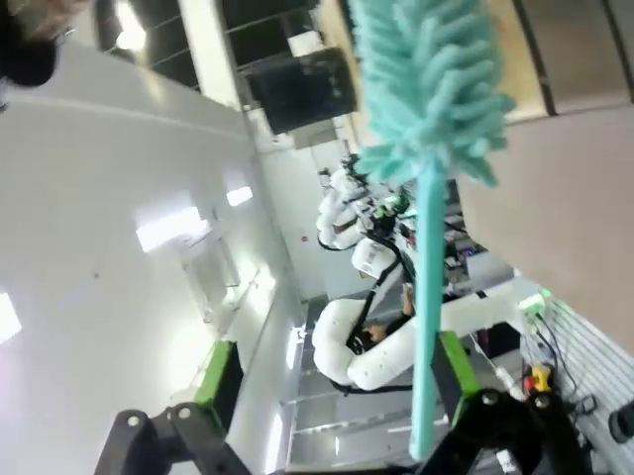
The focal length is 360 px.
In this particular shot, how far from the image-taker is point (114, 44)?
4.512 metres

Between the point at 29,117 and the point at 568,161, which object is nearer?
the point at 568,161

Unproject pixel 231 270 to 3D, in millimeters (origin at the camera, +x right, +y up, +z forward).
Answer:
(-957, -285, 3850)

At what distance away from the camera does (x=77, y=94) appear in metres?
1.874

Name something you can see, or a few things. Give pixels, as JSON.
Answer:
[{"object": "teal duster", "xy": [428, 298]}]

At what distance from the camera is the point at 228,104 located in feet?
19.246

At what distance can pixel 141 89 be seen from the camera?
2769 millimetres

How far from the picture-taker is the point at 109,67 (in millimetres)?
2275

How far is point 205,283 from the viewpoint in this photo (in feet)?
10.444

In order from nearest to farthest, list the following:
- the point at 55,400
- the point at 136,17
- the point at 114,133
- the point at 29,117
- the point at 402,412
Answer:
1. the point at 55,400
2. the point at 29,117
3. the point at 114,133
4. the point at 402,412
5. the point at 136,17

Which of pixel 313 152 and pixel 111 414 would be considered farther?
pixel 313 152

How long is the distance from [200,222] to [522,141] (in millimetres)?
3235

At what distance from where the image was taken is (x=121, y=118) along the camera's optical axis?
2397mm

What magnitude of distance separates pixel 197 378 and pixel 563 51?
2.833 m

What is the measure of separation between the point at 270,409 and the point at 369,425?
117.8 centimetres

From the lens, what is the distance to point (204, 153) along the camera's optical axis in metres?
4.030

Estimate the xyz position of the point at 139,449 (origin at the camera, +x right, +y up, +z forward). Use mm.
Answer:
(-54, -62, 86)

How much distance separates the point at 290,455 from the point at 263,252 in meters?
2.903
